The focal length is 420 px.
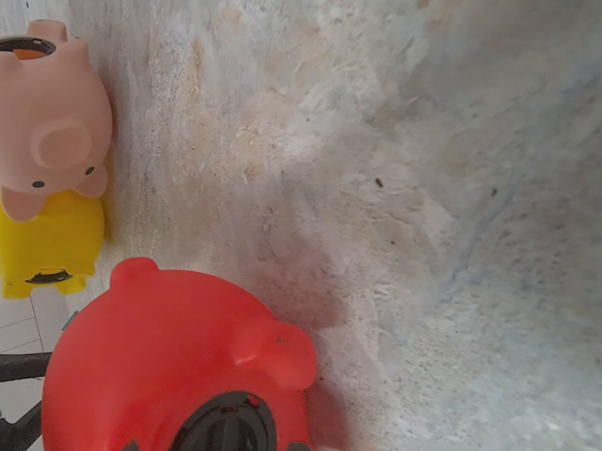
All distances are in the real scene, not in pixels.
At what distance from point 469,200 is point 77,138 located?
0.238 m

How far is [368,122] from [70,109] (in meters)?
0.209

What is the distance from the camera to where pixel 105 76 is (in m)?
0.302

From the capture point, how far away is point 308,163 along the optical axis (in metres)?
0.162

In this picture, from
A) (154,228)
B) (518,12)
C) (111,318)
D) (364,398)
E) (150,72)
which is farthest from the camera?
(154,228)

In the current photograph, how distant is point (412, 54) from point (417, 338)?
80mm

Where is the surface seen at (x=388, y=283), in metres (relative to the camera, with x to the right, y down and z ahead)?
(0.027, 0.018, 0.147)

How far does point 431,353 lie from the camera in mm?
141

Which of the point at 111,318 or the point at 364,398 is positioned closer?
the point at 111,318

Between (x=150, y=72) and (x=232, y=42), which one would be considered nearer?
(x=232, y=42)

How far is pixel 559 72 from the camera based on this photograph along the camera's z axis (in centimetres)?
10.3

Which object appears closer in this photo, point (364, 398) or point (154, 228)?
point (364, 398)

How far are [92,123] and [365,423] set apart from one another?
9.28 inches

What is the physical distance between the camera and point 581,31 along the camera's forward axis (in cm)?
9.9

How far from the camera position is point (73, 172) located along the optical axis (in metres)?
0.274

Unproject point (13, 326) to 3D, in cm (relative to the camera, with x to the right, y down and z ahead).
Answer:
(-50.6, 16.8, 65.8)

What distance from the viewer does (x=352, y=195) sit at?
150 mm

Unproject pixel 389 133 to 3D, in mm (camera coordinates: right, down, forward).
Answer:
(25, -26, 135)

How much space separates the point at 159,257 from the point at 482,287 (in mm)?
224

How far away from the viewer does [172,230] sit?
267 millimetres

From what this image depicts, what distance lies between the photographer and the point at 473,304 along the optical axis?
0.419ft

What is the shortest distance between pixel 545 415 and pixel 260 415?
0.079 meters

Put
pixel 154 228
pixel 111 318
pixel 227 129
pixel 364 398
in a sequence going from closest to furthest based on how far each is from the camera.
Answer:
pixel 111 318 → pixel 364 398 → pixel 227 129 → pixel 154 228
